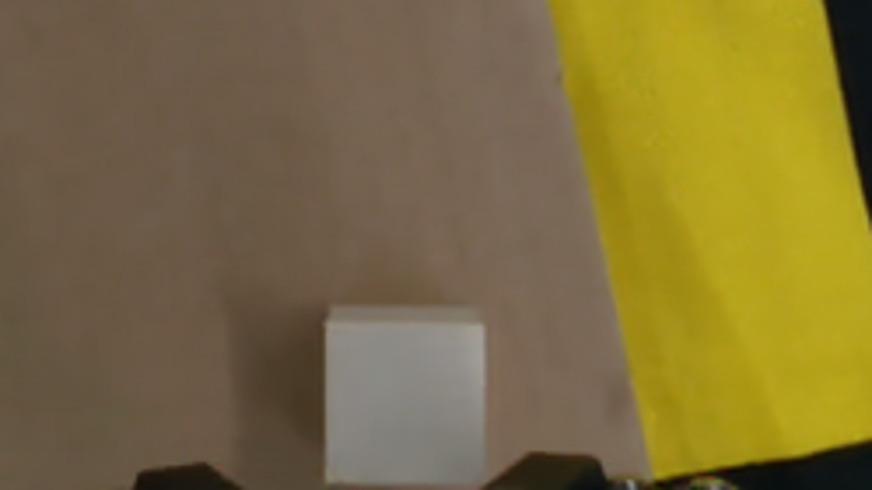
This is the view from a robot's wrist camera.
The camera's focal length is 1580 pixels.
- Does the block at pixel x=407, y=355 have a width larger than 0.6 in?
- yes
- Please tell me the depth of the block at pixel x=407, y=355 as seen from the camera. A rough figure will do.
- 30 cm
